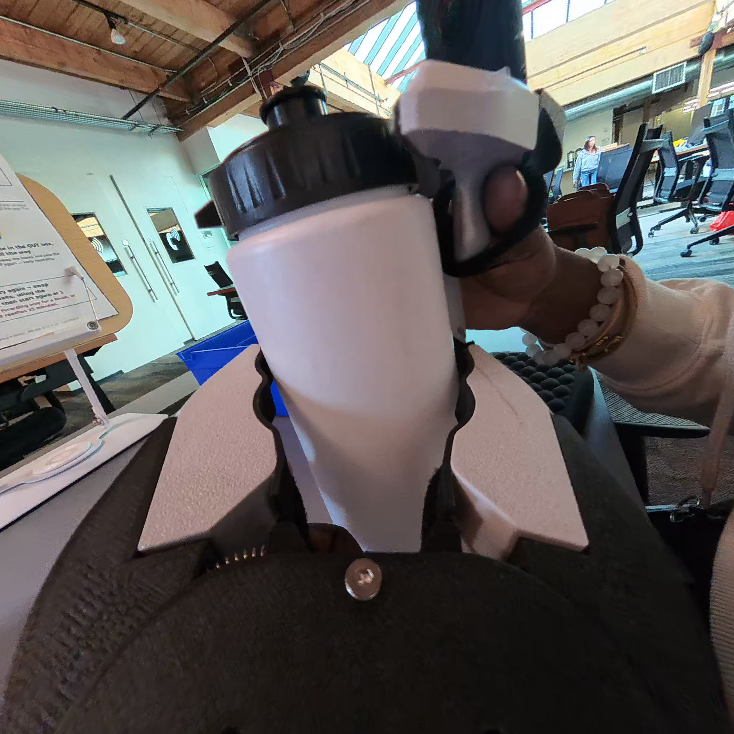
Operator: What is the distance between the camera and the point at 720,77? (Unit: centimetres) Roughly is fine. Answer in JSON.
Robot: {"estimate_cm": 469}
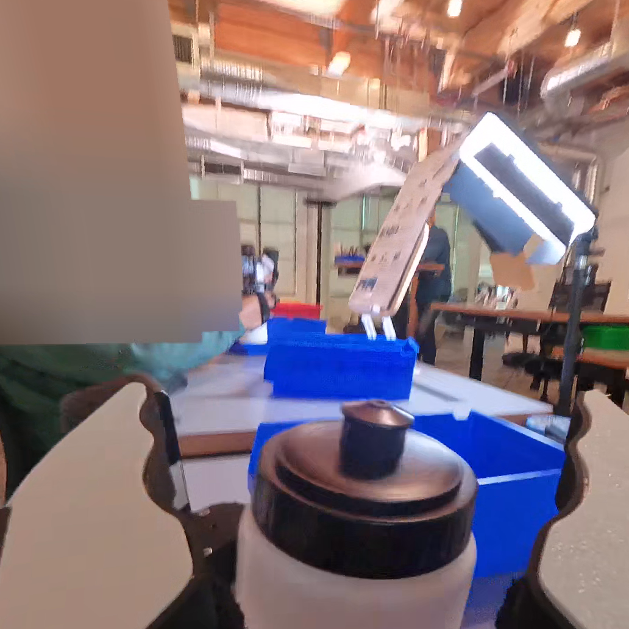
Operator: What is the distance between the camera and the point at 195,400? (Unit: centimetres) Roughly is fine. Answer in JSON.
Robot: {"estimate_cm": 90}
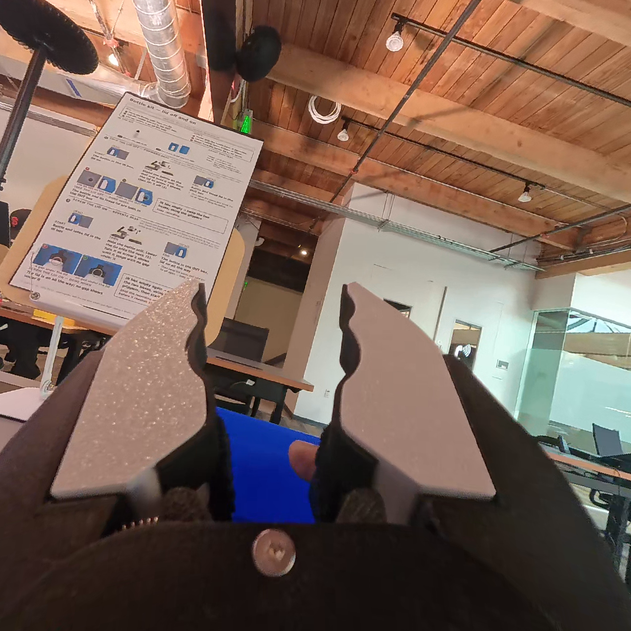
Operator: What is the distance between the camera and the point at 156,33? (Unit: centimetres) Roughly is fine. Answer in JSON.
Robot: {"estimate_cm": 220}
